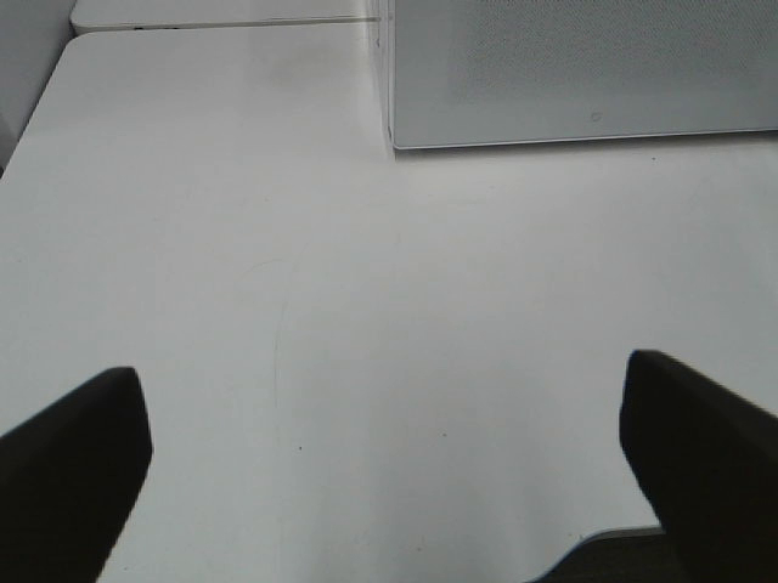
how should the end effector move to reach the microwave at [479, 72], relative to itself
Use millimetres. Answer in a sentence.
Seen from the gripper's frame, the fingertips reach the microwave by moving 81 mm to the right, 46 mm up and 405 mm forward.
